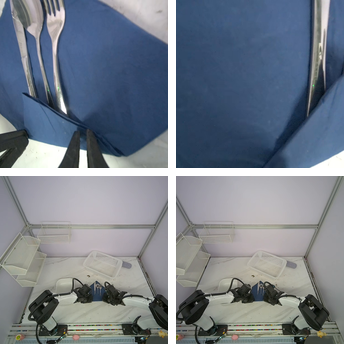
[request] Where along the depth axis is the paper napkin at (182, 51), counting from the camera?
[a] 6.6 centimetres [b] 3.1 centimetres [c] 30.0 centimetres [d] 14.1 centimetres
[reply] [a] 6.6 centimetres
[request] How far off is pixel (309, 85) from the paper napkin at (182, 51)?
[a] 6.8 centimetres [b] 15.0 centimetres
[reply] [a] 6.8 centimetres
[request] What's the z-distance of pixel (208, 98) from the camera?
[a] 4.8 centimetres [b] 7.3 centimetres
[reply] [b] 7.3 centimetres
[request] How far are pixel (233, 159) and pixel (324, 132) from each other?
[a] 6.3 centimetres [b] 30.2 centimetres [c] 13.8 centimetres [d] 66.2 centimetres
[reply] [a] 6.3 centimetres
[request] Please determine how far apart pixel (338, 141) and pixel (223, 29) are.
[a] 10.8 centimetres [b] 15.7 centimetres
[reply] [a] 10.8 centimetres
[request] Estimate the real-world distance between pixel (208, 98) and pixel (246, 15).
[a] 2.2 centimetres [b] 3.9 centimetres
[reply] [b] 3.9 centimetres
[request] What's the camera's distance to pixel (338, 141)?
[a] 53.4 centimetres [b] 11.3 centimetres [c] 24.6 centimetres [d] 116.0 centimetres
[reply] [b] 11.3 centimetres
